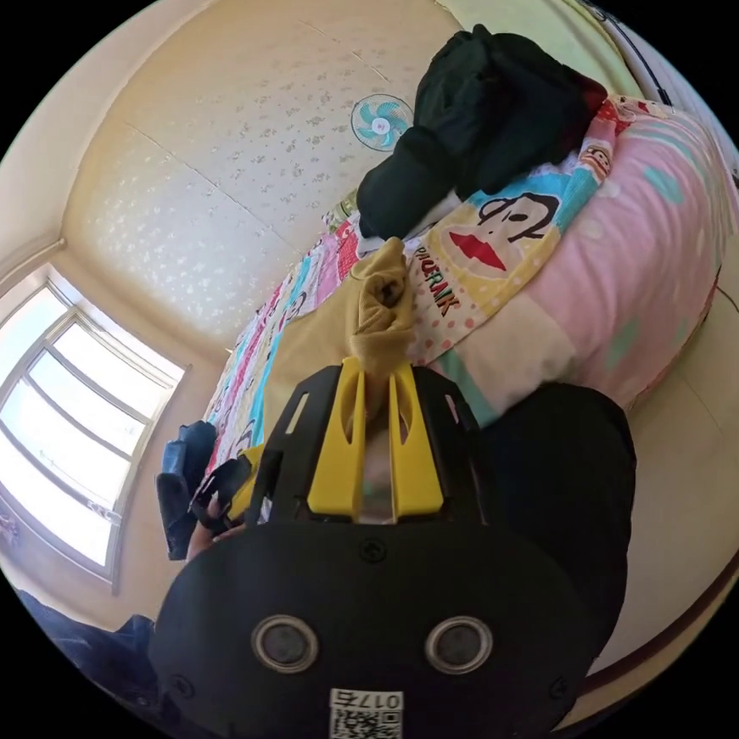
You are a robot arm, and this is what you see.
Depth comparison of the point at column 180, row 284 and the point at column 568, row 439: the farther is the point at column 180, row 284.
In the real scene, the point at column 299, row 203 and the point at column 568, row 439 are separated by 1904 mm, point to point.
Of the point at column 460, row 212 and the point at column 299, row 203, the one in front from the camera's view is the point at column 460, row 212.
